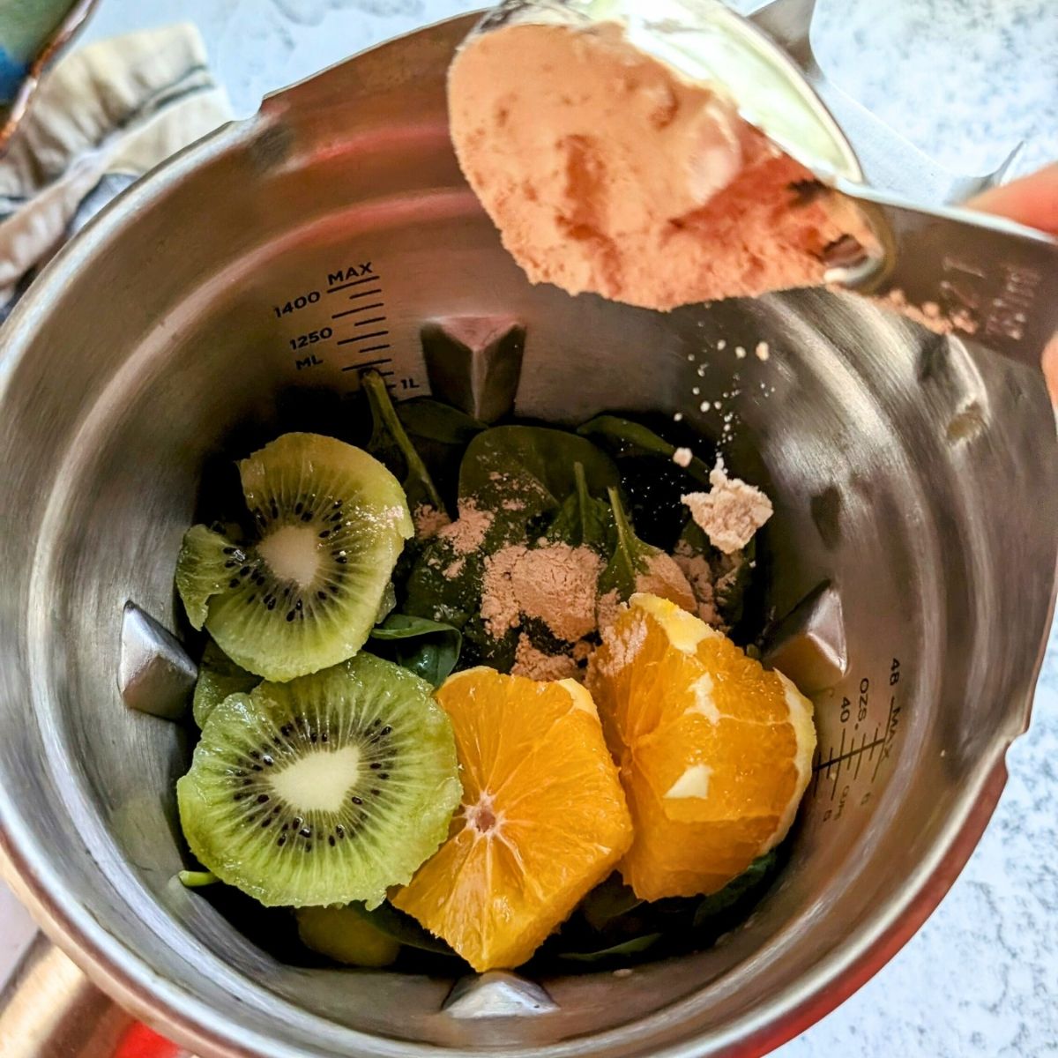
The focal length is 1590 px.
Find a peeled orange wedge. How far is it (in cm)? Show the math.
Position in the image: (698, 747)
Edges: (662, 599), (728, 880)
Size in pixels = √((728 − 662)² + (880 − 599)²) = 289 px
Physical size ≈ 4.7 cm
Depth = focal length × physical size / size in pixels = 1590 × 4.7 / 289 = 25.9 cm
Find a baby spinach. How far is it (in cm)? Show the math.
Position in the image: (529, 469)
Edges: (459, 475), (612, 465)
Size in pixels = √((612 − 459)² + (475 − 465)²) = 153 px
Physical size ≈ 2.9 cm
Depth = focal length × physical size / size in pixels = 1590 × 2.9 / 153 = 30.1 cm
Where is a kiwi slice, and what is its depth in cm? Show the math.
Position in the image: (323, 785)
Edges: (187, 840), (451, 734)
Size in pixels = √((451 − 187)² + (840 − 734)²) = 284 px
Physical size ≈ 4.7 cm
Depth = focal length × physical size / size in pixels = 1590 × 4.7 / 284 = 26.3 cm
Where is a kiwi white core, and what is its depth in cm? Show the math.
Position in the image: (318, 778)
Edges: (279, 794), (359, 763)
Size in pixels = √((359 − 279)² + (794 − 763)²) = 86 px
Physical size ≈ 1.4 cm
Depth = focal length × physical size / size in pixels = 1590 × 1.4 / 86 = 25.9 cm
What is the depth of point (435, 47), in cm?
24.1
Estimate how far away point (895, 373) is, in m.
0.255
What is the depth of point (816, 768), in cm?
26.7
